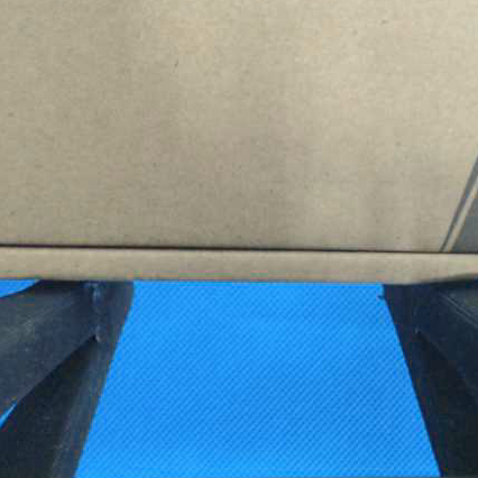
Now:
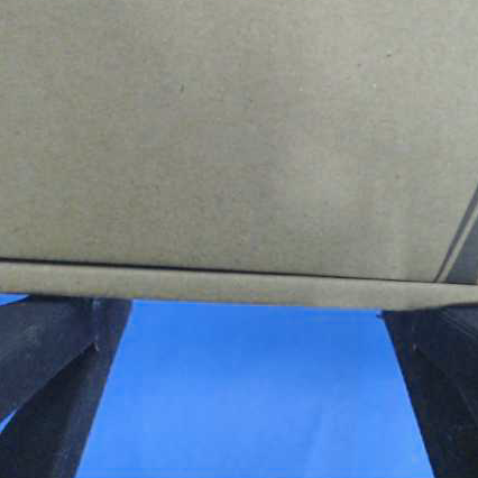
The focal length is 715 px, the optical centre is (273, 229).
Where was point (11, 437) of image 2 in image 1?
on the gripper
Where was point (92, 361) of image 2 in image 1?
on the gripper
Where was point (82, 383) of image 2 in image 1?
on the gripper
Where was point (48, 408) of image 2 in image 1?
on the gripper
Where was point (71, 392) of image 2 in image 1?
on the gripper
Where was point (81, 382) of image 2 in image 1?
on the gripper
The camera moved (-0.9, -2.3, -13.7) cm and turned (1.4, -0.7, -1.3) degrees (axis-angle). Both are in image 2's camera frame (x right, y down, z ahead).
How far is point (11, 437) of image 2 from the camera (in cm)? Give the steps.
In image 1: it moves with the camera, so can't triangulate
Estimated depth ~ 11.9 cm
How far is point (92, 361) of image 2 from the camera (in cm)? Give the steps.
In image 1: it moves with the camera, so can't triangulate
Estimated depth ~ 13.2 cm
